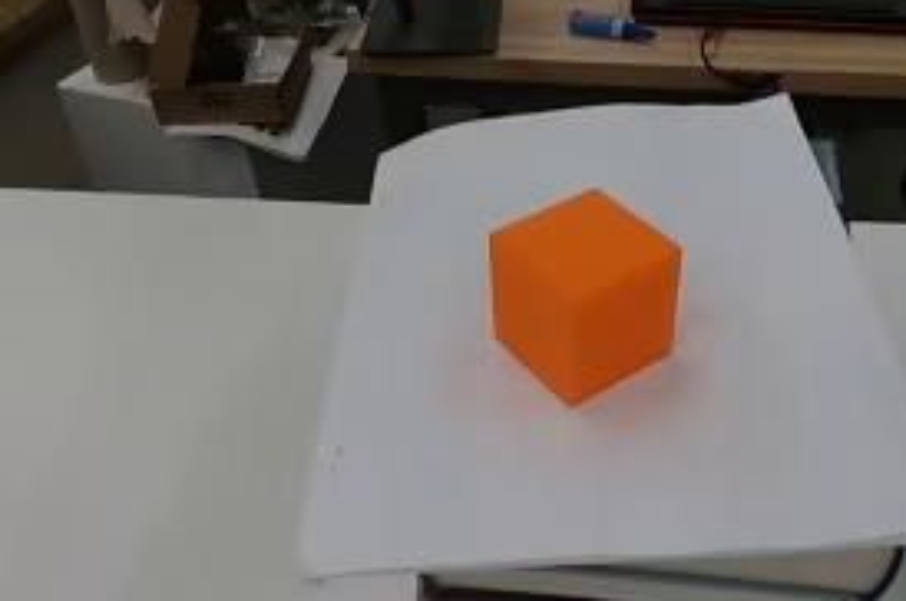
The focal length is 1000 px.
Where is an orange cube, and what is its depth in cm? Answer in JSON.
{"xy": [583, 295], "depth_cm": 33.7}
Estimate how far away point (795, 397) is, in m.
0.362
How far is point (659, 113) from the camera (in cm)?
50.8
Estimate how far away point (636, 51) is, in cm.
117.7
